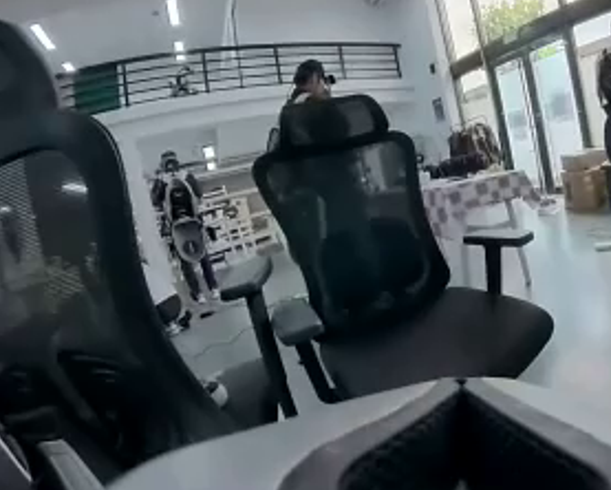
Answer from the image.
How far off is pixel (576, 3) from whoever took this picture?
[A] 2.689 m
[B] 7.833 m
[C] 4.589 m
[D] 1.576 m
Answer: A
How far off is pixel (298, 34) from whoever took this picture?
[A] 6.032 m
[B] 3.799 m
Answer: A
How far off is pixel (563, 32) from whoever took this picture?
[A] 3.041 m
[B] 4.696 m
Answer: A
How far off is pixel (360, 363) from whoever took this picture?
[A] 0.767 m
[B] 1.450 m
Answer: A
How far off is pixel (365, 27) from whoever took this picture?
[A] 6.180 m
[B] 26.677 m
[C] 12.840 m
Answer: A
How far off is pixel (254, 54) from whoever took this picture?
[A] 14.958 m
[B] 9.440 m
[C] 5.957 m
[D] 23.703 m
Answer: C
